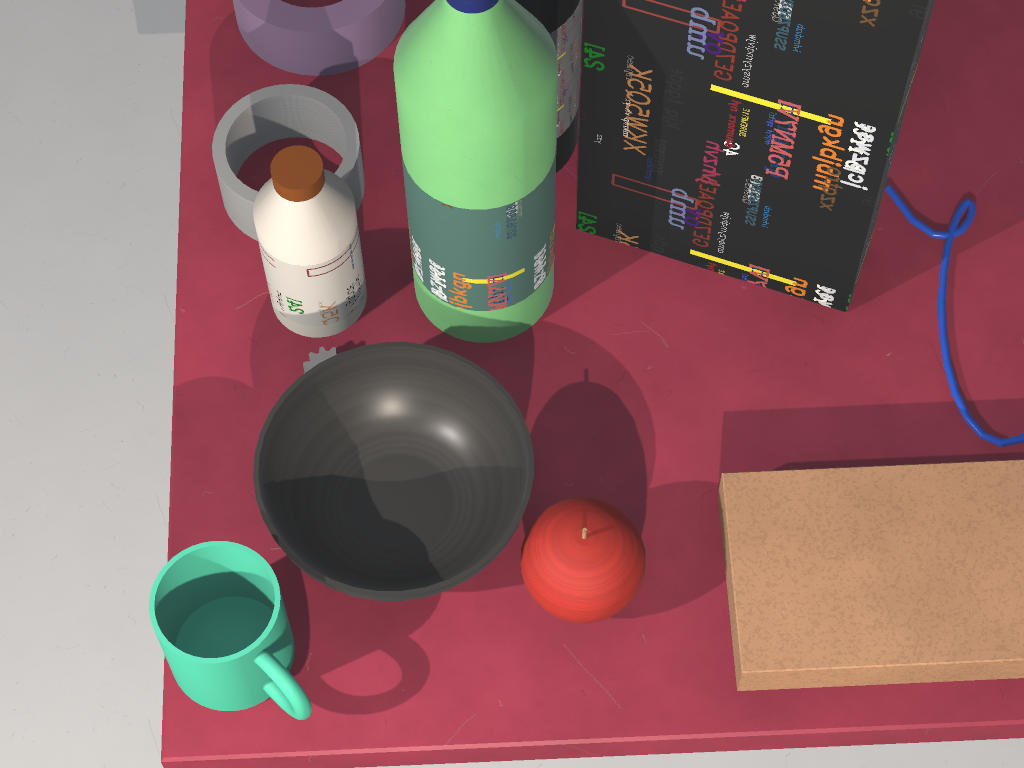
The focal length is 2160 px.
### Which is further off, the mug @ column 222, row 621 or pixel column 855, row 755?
Looking at the mug @ column 222, row 621 and pixel column 855, row 755, the one further back is pixel column 855, row 755.

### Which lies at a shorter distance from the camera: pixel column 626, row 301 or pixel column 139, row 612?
From the camera's viewpoint, the closer of pixel column 626, row 301 and pixel column 139, row 612 is pixel column 626, row 301.

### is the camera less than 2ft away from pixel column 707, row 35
no

